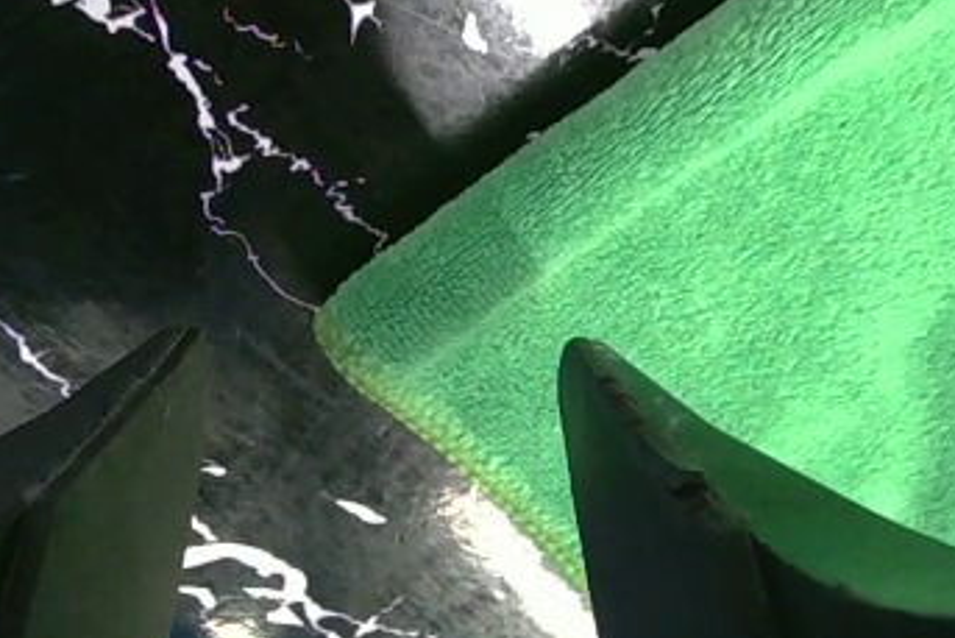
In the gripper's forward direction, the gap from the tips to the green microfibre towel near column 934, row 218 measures 3.0 cm.
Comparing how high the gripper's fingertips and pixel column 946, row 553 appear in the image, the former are higher.
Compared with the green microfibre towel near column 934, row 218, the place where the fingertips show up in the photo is lower.
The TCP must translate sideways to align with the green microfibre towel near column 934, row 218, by 8.7 cm to the right.
